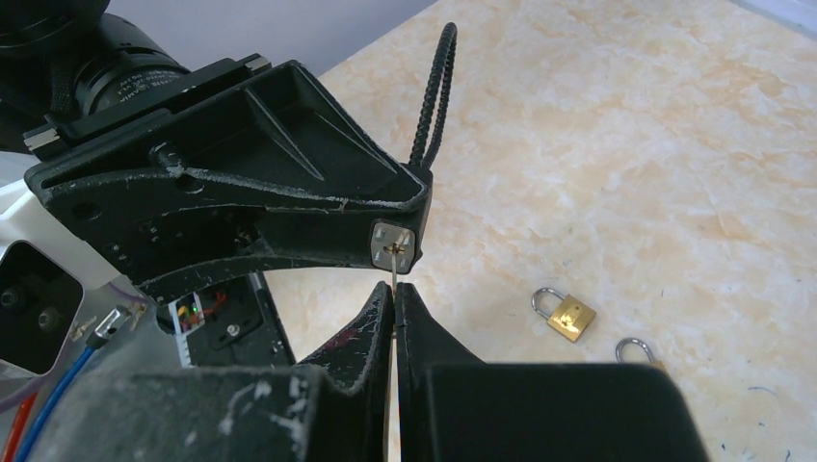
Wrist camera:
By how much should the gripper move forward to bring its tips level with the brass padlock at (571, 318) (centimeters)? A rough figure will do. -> 12 centimeters
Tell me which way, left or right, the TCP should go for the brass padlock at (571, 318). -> Right
